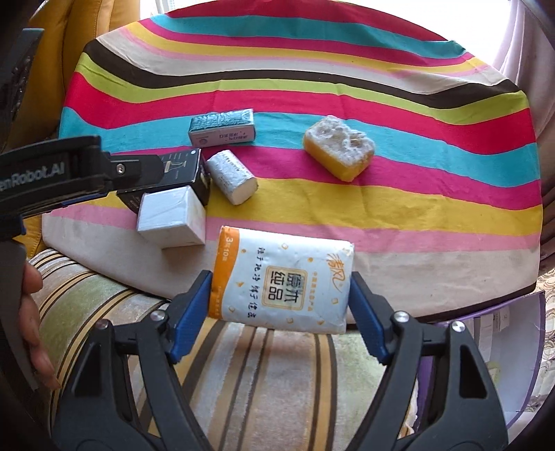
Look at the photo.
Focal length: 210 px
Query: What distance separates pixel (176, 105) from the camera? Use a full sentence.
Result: Seen from the camera, pixel (176, 105) lies at a depth of 27.1 cm.
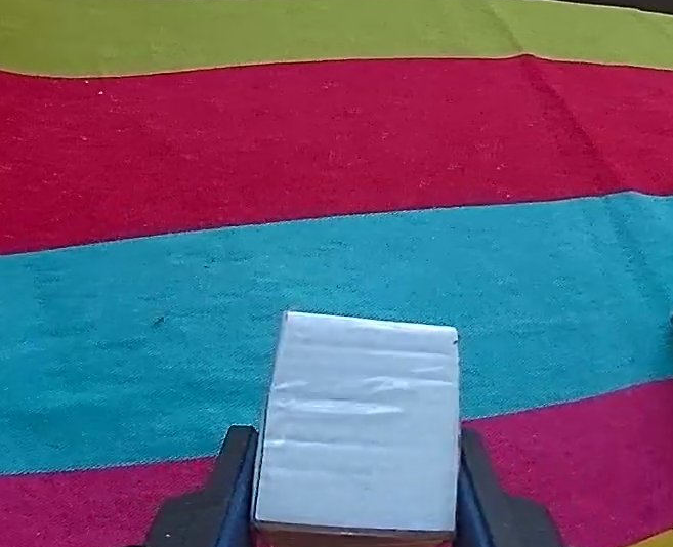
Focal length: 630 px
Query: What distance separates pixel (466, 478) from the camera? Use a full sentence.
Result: Seen from the camera, pixel (466, 478) lies at a depth of 10.2 cm.
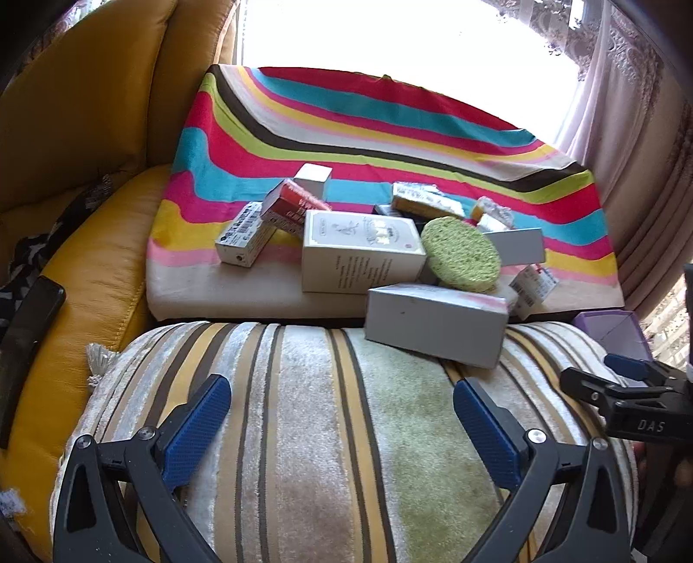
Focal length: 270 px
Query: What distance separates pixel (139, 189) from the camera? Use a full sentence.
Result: Seen from the camera, pixel (139, 189) lies at a depth of 26.6 cm.
